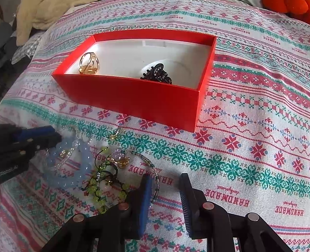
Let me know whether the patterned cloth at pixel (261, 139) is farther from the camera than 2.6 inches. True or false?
True

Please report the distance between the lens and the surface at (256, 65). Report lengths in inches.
Approx. 6.4 inches

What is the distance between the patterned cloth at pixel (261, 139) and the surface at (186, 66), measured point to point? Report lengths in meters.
Approx. 0.103 meters

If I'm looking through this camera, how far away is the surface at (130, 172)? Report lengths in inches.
Approx. 5.0 inches

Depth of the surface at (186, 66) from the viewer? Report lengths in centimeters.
Approx. 13.7 centimeters

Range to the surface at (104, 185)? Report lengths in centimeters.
Approx. 12.6 centimeters

